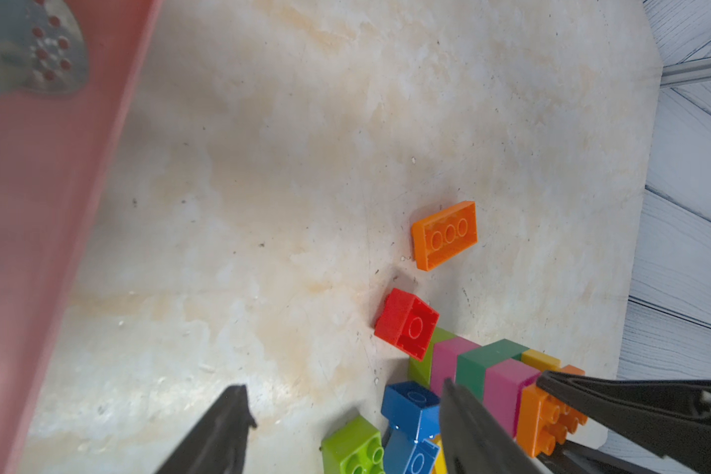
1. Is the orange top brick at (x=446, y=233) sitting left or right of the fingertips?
right
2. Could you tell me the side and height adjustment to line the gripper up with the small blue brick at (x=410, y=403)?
47 mm to the right / 116 mm down
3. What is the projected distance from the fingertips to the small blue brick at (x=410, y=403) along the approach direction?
about 77 mm
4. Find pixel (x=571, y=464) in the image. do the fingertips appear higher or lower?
higher
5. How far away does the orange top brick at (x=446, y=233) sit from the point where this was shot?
about 246 mm
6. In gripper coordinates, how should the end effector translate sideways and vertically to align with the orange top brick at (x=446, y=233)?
81 mm to the right / 39 mm down
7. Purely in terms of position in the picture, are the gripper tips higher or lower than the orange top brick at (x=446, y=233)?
lower
